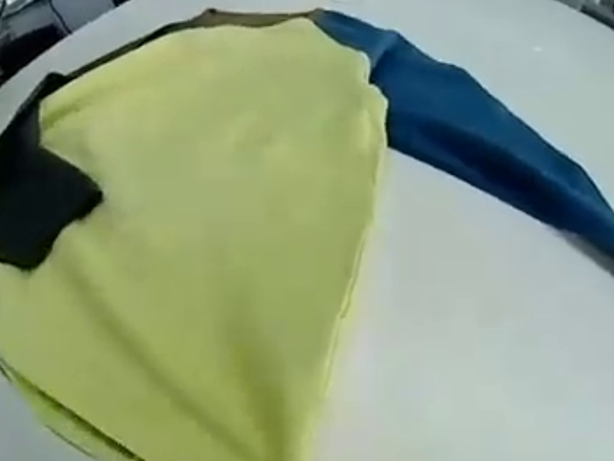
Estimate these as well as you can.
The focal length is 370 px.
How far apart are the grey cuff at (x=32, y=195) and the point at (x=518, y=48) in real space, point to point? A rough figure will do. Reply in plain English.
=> Estimated: 49 centimeters.
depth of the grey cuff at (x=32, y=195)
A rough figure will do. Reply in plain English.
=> The depth is 19 centimeters.
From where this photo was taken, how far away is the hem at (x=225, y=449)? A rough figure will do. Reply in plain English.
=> 11 centimeters.
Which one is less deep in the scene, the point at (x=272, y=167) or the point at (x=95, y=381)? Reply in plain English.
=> The point at (x=95, y=381).
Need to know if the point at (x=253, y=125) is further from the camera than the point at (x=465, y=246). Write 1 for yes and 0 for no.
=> 1
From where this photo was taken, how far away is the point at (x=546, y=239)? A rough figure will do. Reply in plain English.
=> It's about 17 centimeters away.
